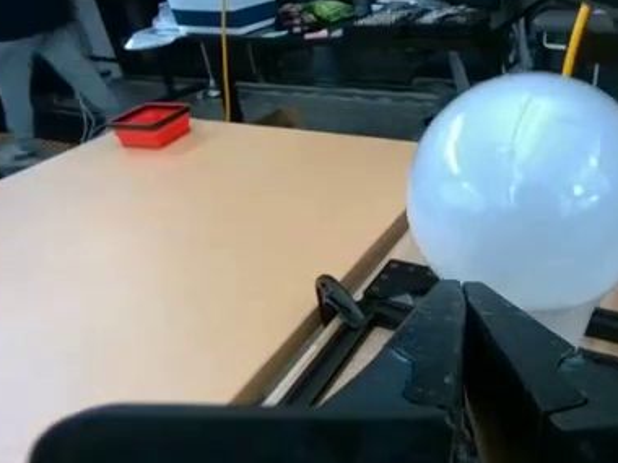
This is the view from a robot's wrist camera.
The range from the camera to the point at (594, 221) is eleven centimetres.
The range from the camera to the point at (391, 43) is one hundred sixty-five centimetres.
In terms of distance to the camera, between the point at (371, 112) and the point at (539, 216) the larger belongs to the point at (371, 112).
When the point at (8, 426) and the point at (371, 47) are compared by camera distance, the farther is the point at (371, 47).
The point at (586, 190) sits eleven centimetres from the camera.
